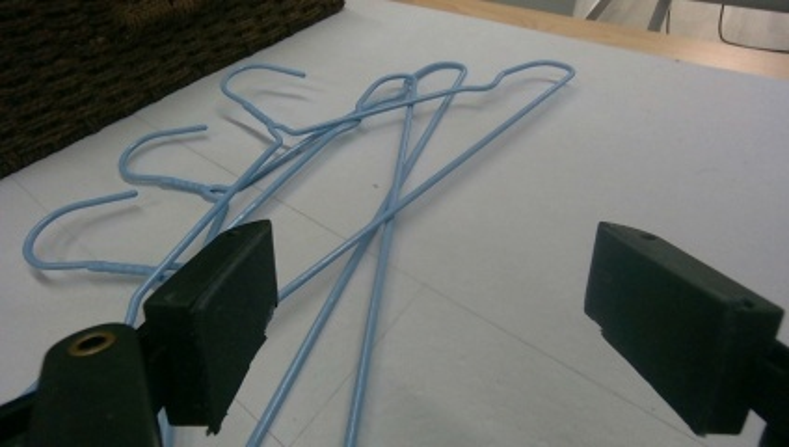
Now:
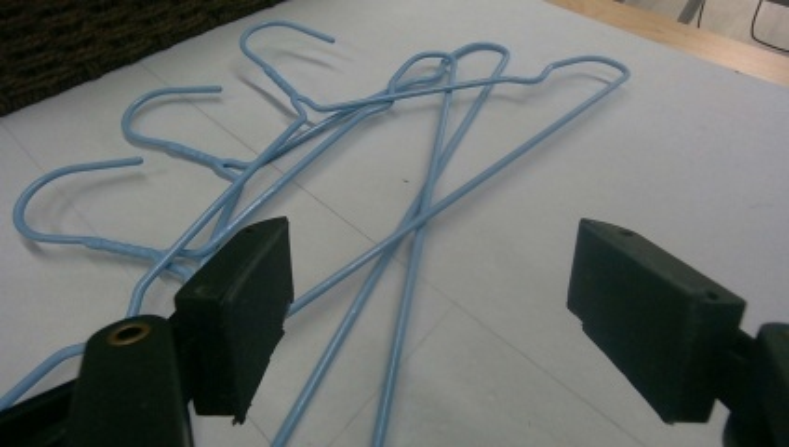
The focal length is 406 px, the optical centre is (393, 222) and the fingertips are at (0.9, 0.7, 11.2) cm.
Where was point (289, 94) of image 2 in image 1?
[266, 123]
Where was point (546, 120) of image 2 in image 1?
[501, 120]
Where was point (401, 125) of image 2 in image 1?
[369, 140]
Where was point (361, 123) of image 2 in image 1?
[333, 142]
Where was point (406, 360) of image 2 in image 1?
[381, 337]
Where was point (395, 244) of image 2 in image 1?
[367, 239]
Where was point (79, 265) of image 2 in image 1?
[82, 288]
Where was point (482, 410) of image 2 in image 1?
[455, 375]
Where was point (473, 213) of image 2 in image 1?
[438, 205]
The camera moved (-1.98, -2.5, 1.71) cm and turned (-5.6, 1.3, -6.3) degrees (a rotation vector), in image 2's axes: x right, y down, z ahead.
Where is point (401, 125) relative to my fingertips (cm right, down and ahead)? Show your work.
Same point in image 1: (369, 140)
Lens distortion: small
With the camera's turn undone = (369, 140) rotated by (5.6, -1.3, 6.3) degrees = (371, 95)
Shift in x = 371 - 401 = -30 px
Pixels from centre = 371 - 393 = -22 px
Depth = (focal length * move right - pixels from centre * move ahead) / shift = (406 * (-1.98) - (-22) * 1.71) / (-30) = (-803.88 - (-37.62)) / (-30) = -766.26 / (-30) = 25.5 cm
Right of the camera = (x - centre x) * depth / focal length = (401 - 393) * 25.5 / 406 = 0.5 cm
Down from the camera = (y - centre y) * depth / focal length = (125 - 222) * 25.5 / 406 = -6.1 cm
From the fingertips = (right, down, depth) - fingertips = (0.5, -6.1, 25.5) - (0.9, 0.7, 11.2) = (-0.4, -6.8, 14.3) cm
Between the fingers? no
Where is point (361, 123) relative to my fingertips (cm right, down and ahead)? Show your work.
Same point in image 1: (333, 142)
Lens distortion: small
With the camera's turn undone = (333, 142) rotated by (5.6, -1.3, 6.3) degrees = (334, 93)
Shift in y = 93 - 123 = -30 px
Pixels from centre = 93 - 222 = -129 px
Depth = (focal length * move down - pixels from centre * move ahead) / shift = (406 * (-2.5) - (-129) * 1.71) / (-30) = (-1015 - (-220.59)) / (-30) = -794.41 / (-30) = 26.5 cm
Right of the camera = (x - centre x) * depth / focal length = (361 - 393) * 26.5 / 406 = -2.1 cm
Down from the camera = (y - centre y) * depth / focal length = (123 - 222) * 26.5 / 406 = -6.5 cm
From the fingertips = (right, down, depth) - fingertips = (-2.1, -6.5, 26.5) - (0.9, 0.7, 11.2) = (-3.0, -7.2, 15.3) cm
Between the fingers? no
